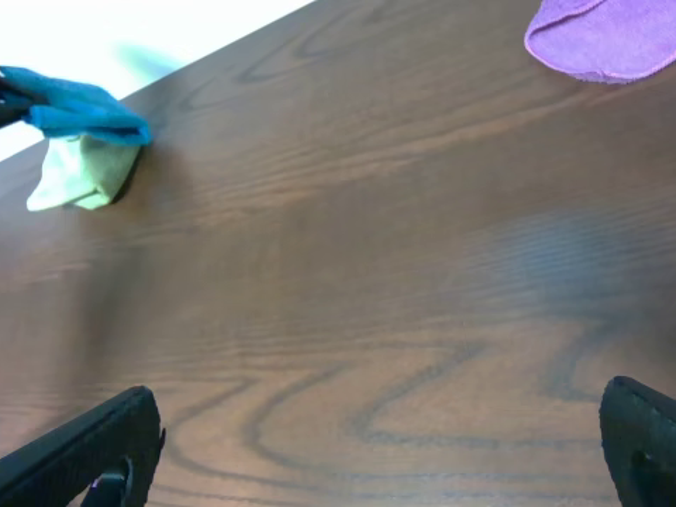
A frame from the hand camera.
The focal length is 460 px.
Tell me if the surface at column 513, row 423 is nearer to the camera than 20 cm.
nope
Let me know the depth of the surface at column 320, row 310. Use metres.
0.389 m
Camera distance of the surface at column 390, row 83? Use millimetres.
478 mm
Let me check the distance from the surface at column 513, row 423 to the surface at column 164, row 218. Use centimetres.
45.6 cm
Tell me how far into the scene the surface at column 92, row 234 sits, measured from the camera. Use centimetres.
63.7 cm
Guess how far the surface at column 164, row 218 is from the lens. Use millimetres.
568 mm
